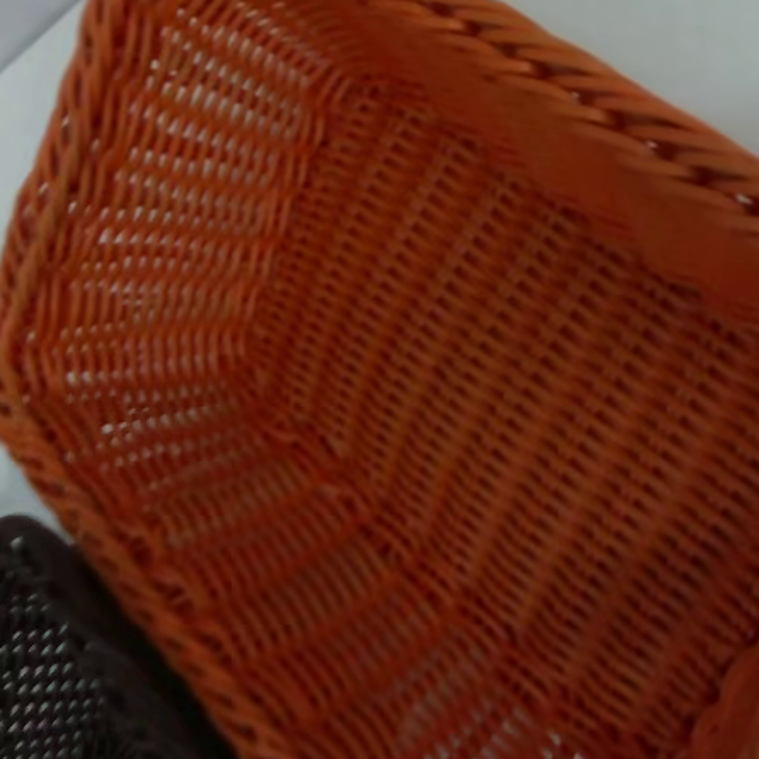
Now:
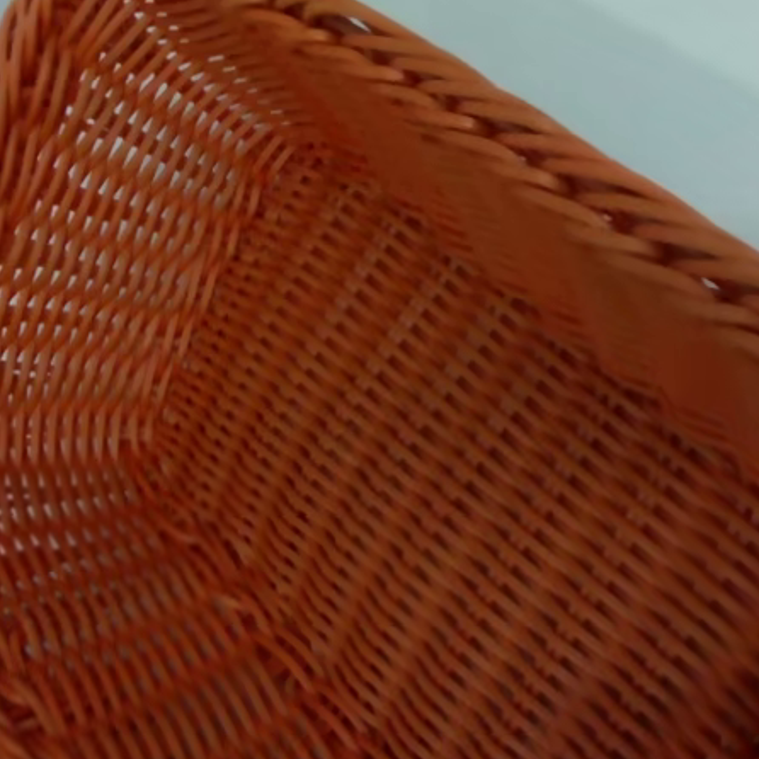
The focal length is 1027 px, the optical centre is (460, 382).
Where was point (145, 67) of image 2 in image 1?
[218, 18]
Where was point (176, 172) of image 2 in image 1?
[249, 111]
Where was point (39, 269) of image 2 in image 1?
[139, 209]
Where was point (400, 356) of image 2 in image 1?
[465, 266]
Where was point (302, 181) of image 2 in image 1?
[361, 109]
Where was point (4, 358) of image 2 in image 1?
[114, 290]
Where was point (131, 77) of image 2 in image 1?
[206, 28]
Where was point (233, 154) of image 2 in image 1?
[298, 89]
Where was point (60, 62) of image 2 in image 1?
[145, 21]
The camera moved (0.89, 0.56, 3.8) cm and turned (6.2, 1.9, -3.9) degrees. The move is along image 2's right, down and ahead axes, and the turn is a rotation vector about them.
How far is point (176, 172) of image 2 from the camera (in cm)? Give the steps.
In image 1: (249, 111)
Lens distortion: small
With the camera's turn undone = (249, 111) rotated by (-6.2, -1.9, 3.9) degrees = (233, 211)
Parallax in x = 233 − 176 = 57 px
Pixels from centre = 233 − 460 = -227 px
Depth = (focal length × move right − pixels from centre × move ahead) ÷ parallax = (1027 × 0.89 − (-227) × 3.8) ÷ 57 = (914.03 − (-862.6)) ÷ 57 = 1776.63 ÷ 57 = 31.2 cm
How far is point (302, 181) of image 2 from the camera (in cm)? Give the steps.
In image 1: (361, 109)
Lens distortion: small
With the camera's turn undone = (361, 109) rotated by (-6.2, -1.9, 3.9) degrees = (344, 217)
Parallax in x = 344 − 302 = 42 px
Pixels from centre = 344 − 460 = -116 px
Depth = (focal length × move right − pixels from centre × move ahead) ÷ parallax = (1027 × 0.89 − (-116) × 3.8) ÷ 42 = (914.03 − (-440.8)) ÷ 42 = 1354.83 ÷ 42 = 32.3 cm
